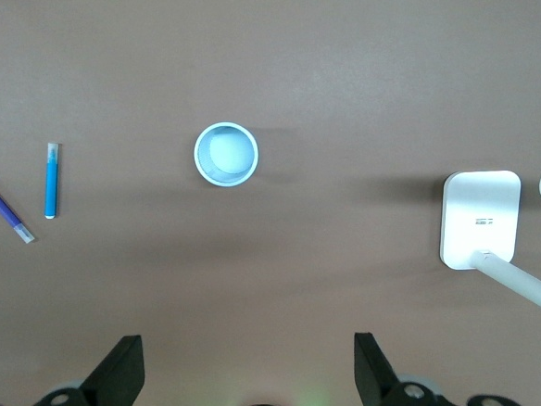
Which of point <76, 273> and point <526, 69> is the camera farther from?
point <76, 273>

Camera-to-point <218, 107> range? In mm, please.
587 mm

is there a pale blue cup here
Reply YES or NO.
YES

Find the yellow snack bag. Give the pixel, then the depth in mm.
not in frame

